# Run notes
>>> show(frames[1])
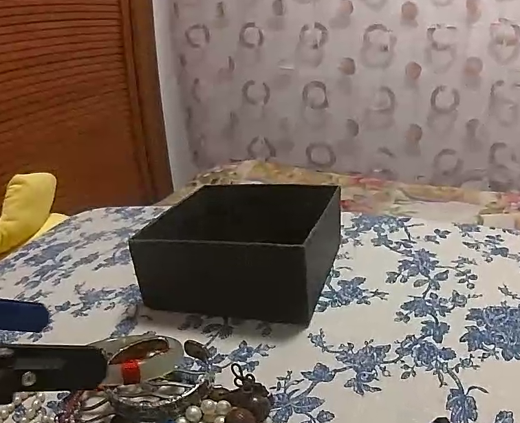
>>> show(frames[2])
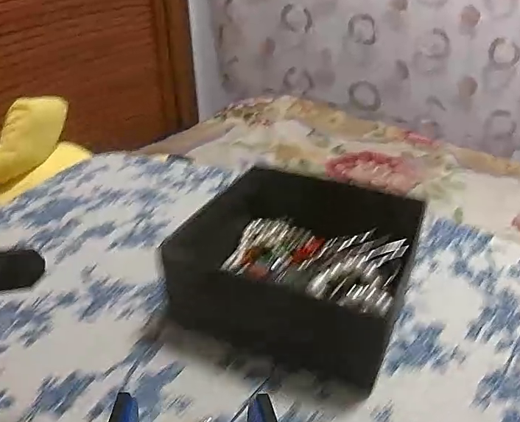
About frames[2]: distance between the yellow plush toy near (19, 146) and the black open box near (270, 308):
587 mm
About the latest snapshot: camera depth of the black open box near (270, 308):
222 mm
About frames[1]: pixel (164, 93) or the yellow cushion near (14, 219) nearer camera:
The yellow cushion near (14, 219)
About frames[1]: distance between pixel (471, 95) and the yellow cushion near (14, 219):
1973 mm
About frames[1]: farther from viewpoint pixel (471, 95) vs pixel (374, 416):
Pixel (471, 95)
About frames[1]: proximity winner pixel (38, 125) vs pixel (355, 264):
Pixel (355, 264)
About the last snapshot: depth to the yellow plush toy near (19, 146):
642 mm
